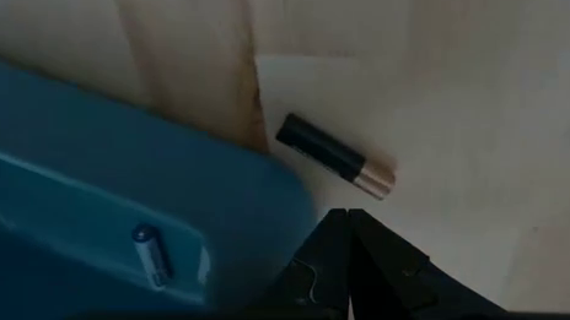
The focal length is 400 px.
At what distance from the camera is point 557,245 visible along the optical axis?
135 mm

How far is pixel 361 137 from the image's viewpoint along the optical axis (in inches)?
5.26

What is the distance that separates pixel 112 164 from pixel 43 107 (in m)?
0.036

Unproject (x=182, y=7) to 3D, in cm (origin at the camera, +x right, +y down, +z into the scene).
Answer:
(-3.2, -4.7, 12.5)

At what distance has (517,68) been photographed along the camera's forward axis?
0.343ft

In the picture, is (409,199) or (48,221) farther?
(48,221)

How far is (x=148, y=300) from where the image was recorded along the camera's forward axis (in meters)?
0.205

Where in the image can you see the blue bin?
(59,191)

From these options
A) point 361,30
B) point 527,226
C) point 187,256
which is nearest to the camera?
point 361,30

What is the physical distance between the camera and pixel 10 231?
0.213 meters

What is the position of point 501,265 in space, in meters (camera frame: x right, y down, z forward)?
(0.083, 0.040, 0.148)

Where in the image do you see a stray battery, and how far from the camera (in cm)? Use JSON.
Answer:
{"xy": [337, 153], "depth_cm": 13.4}

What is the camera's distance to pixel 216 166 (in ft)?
0.411

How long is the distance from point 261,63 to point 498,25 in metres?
0.069

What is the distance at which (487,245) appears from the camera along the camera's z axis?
0.145 m

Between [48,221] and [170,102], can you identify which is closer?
[170,102]

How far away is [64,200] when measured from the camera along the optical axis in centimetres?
19.1

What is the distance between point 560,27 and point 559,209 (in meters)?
0.062

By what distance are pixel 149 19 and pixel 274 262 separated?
87 mm
